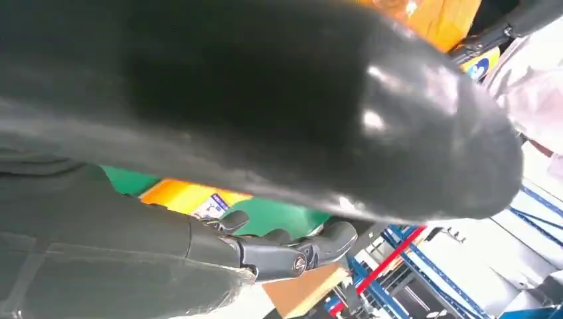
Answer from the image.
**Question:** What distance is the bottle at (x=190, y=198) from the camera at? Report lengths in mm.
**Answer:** The bottle at (x=190, y=198) sits about 284 millimeters away.

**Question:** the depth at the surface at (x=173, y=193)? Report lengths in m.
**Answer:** I'd estimate 0.282 meters.

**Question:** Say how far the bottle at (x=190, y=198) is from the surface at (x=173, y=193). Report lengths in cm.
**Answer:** I get 1.7 centimeters.

